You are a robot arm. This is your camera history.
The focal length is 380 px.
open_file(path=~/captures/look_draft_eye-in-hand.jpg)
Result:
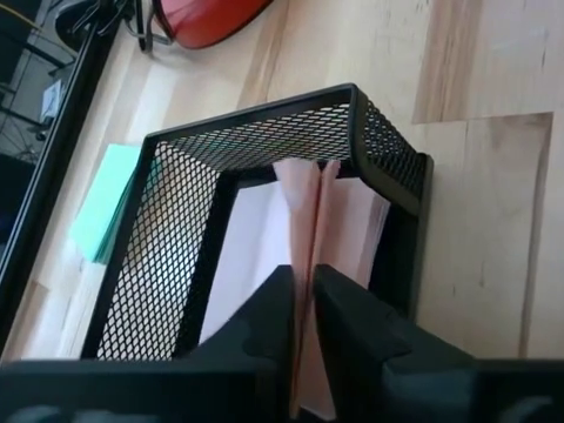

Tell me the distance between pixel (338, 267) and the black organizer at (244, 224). The distance is about 7.1 cm.
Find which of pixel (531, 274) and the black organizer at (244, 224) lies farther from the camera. That would be the black organizer at (244, 224).
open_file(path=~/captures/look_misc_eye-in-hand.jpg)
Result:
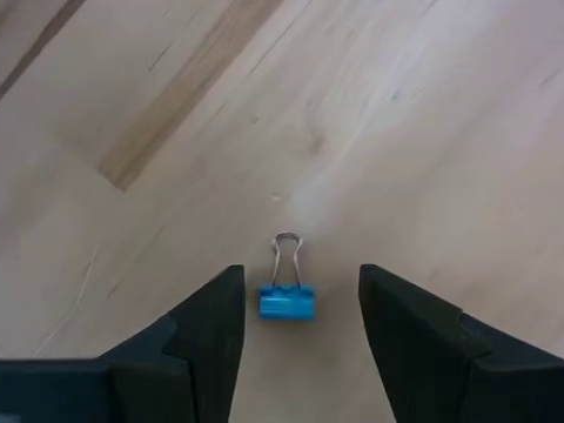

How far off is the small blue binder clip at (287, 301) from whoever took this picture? Depth: 11.3 cm.
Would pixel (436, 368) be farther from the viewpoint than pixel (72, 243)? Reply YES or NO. NO
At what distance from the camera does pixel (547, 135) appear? 13.7 cm.
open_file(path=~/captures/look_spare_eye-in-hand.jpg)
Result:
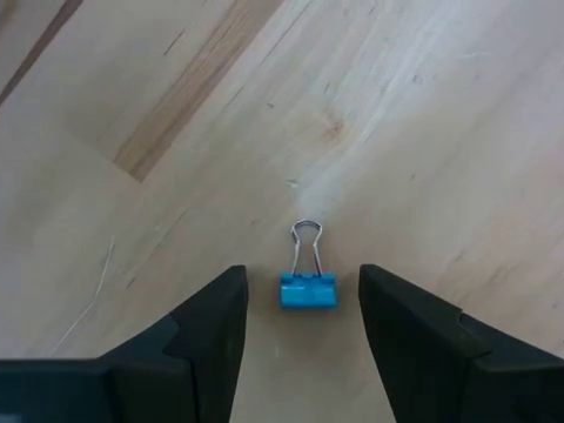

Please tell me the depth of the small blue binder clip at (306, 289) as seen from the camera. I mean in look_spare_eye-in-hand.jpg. I'd say 11.2 cm.
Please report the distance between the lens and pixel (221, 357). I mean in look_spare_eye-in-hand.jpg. Maybe 7.3 cm.
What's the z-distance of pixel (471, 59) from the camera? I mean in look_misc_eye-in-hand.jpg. 13.3 cm or so.
